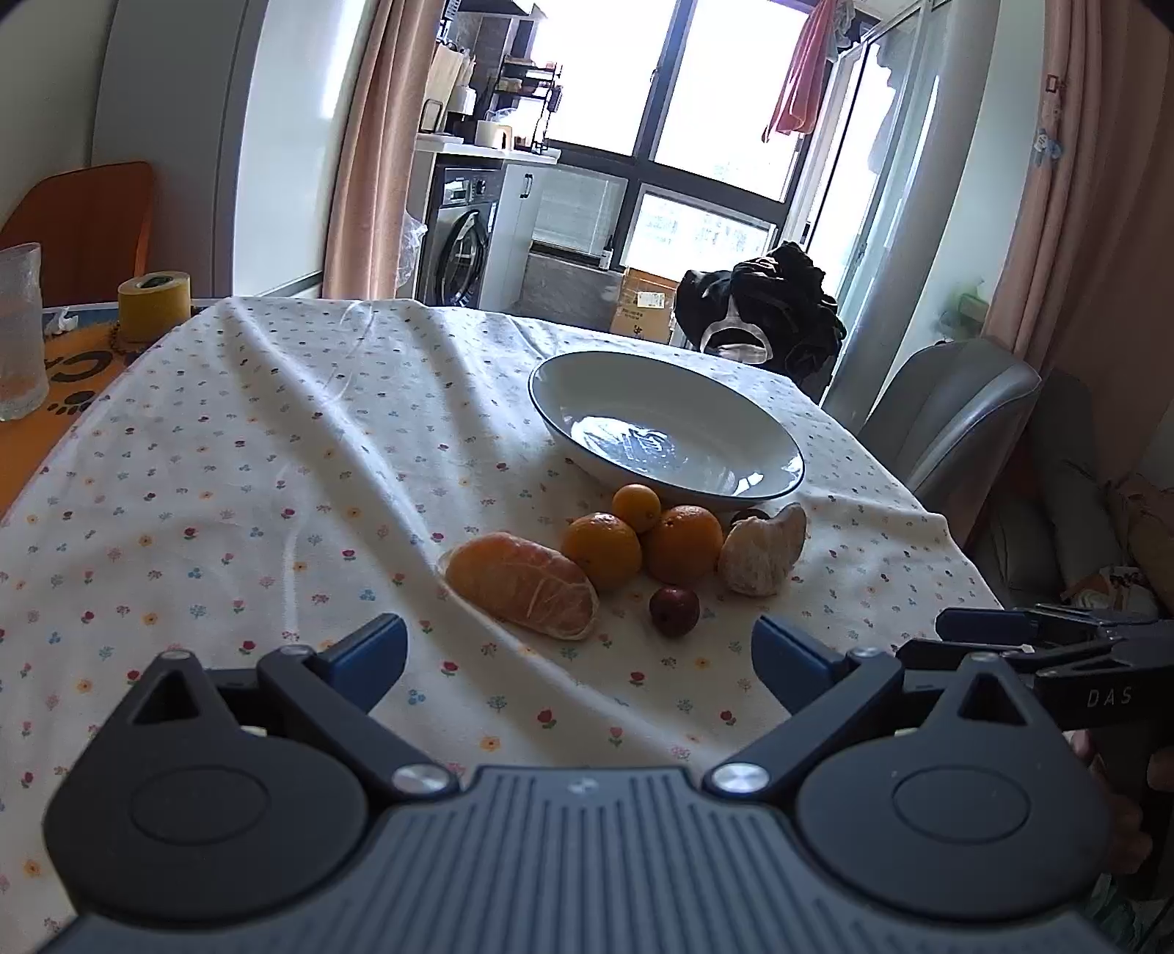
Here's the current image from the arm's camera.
To slide the peeled citrus segment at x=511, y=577 toward the yellow tape roll, which way should I push it, right or left, from the camera's view?
Left
Would pulling the yellow tape roll to the right bring it closer to the centre of the photo?
Yes
In a depth map where nearer surfaces are rendered brighter, which of the yellow tape roll or the peeled citrus segment would appear brighter?
The peeled citrus segment
